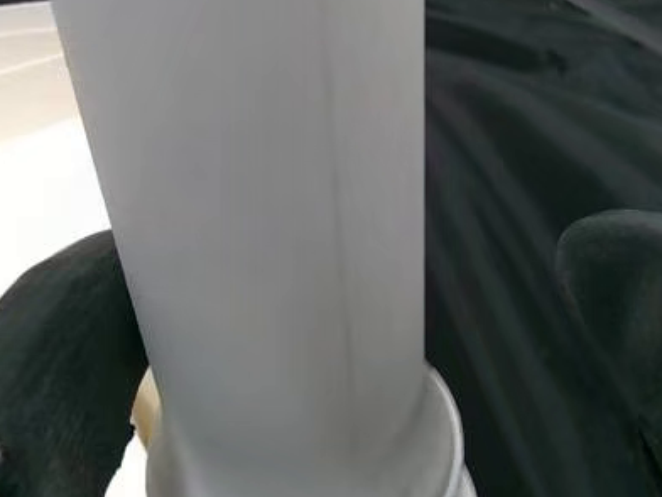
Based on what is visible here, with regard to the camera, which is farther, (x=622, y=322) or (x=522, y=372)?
(x=522, y=372)

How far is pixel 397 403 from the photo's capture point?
8.3 centimetres

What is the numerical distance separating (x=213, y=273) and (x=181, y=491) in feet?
0.126

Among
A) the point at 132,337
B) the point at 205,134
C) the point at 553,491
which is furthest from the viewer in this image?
the point at 553,491

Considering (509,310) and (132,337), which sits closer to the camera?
(132,337)

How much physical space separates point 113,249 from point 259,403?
0.087ft

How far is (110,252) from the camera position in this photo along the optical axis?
3.30 inches

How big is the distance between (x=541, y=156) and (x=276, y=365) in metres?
0.209

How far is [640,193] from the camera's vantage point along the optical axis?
23.3 cm

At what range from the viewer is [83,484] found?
6.9 cm

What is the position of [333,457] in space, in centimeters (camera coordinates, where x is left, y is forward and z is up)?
(0.0, 7.9, -2.3)

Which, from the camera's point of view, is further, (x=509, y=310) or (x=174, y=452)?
(x=509, y=310)

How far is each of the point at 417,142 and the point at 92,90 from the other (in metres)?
0.033

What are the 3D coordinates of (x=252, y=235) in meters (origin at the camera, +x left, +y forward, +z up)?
(0.007, 0.064, 0.001)

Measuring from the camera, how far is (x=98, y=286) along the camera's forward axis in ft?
0.258

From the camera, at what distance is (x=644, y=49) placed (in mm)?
340

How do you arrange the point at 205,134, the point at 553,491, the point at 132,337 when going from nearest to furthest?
1. the point at 205,134
2. the point at 132,337
3. the point at 553,491

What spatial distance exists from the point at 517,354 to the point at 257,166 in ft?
0.453

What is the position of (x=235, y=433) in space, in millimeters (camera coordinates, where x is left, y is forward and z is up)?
(11, 79, -21)

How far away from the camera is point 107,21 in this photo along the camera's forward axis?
2.26 inches

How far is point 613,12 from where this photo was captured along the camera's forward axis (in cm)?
38.7

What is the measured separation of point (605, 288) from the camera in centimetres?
8.9

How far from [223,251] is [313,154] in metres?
0.013
